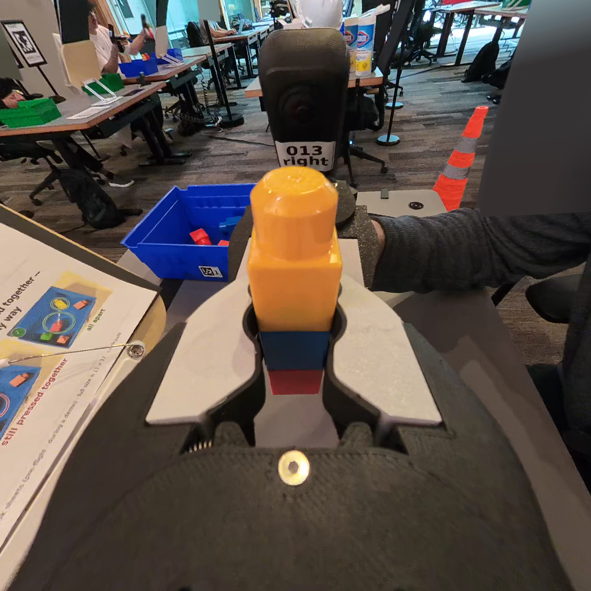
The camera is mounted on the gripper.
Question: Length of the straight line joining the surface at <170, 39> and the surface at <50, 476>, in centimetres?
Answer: 736.9 cm

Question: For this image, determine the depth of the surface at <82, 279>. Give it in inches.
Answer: 8.5 in

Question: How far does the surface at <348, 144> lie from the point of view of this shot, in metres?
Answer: 2.126 m

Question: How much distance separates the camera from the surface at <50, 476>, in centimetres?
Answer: 15.0 cm

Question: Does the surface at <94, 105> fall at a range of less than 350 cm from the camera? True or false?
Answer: true

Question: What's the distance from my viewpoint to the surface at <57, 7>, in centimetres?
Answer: 148.4 cm

